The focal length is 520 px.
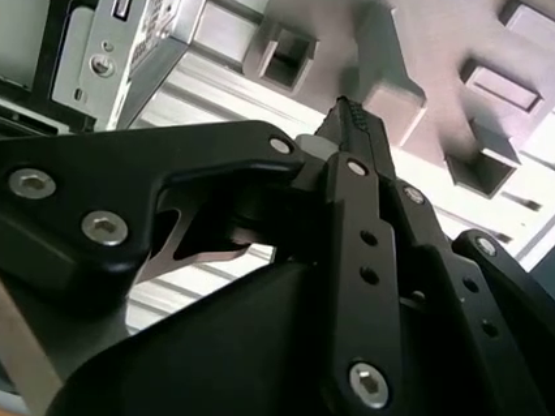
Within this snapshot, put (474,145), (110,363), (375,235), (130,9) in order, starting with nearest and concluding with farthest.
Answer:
(110,363)
(375,235)
(130,9)
(474,145)

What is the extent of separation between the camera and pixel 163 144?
0.332 feet

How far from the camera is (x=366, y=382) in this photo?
0.068 metres

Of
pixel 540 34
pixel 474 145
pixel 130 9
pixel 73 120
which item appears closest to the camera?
pixel 130 9

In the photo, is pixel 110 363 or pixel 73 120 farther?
pixel 73 120

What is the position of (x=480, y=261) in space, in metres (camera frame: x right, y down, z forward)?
(0.046, 0.012, 0.115)

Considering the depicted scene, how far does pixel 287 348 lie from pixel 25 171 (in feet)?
0.157

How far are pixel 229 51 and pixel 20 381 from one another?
12.64 inches

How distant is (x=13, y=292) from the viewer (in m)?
0.078

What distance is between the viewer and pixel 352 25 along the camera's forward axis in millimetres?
342

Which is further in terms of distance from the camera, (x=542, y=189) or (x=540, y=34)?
(x=542, y=189)

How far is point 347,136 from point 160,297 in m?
0.415

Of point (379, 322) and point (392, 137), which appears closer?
point (379, 322)

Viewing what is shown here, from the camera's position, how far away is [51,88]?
21.1 centimetres

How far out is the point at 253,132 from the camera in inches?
4.65

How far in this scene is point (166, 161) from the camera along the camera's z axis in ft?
0.319

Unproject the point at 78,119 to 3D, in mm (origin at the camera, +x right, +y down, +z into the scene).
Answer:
(-83, -38, 220)

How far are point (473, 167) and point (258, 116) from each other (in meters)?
0.173

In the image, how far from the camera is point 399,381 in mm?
70

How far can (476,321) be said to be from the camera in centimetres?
8.6

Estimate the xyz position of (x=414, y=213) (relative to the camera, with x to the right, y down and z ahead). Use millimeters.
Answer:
(32, 1, 120)

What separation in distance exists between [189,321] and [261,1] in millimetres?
313
